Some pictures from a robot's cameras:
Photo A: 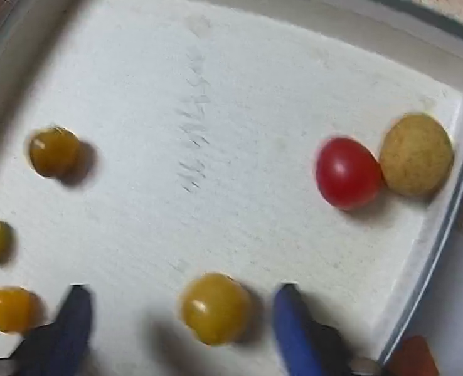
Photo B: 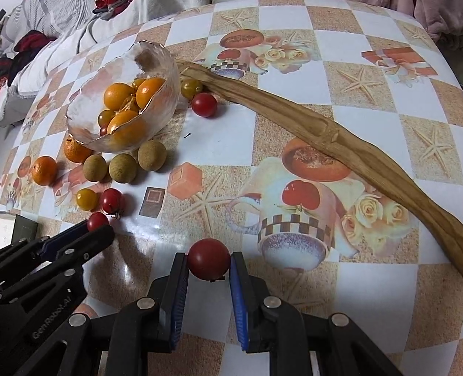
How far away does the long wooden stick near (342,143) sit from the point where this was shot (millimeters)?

150

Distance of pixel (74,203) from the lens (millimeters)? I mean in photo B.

202

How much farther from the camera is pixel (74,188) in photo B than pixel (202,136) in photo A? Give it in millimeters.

60

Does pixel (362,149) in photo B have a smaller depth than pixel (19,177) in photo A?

yes

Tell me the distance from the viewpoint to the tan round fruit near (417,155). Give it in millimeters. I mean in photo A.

110

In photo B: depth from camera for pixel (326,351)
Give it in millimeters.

57

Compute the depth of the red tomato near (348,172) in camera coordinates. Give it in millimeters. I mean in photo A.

115

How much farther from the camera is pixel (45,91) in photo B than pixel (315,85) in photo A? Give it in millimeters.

208

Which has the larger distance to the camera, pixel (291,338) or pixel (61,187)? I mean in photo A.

pixel (61,187)

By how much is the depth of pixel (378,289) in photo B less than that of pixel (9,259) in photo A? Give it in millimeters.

43

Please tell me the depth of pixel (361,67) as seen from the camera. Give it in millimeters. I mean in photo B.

181

